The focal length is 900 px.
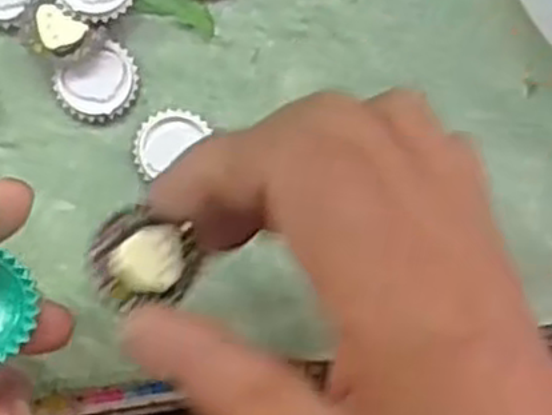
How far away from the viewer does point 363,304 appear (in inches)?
7.44

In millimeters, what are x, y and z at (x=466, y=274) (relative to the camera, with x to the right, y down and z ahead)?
(41, 14, 190)

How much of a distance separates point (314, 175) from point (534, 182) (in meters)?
0.149

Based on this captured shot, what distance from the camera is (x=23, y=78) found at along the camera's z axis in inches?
12.24

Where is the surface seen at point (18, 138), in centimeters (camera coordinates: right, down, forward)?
(-8.7, -2.3, 31.0)

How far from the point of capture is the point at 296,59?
12.59 inches

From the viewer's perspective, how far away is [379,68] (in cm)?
32.2

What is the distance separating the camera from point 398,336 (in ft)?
0.616

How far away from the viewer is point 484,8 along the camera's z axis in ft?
1.052

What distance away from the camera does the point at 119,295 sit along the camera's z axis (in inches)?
9.02

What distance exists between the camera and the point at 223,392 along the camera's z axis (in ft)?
0.703

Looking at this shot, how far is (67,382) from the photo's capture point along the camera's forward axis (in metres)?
0.309

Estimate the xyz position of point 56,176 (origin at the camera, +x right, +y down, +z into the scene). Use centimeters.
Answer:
(-7.4, -1.0, 31.1)
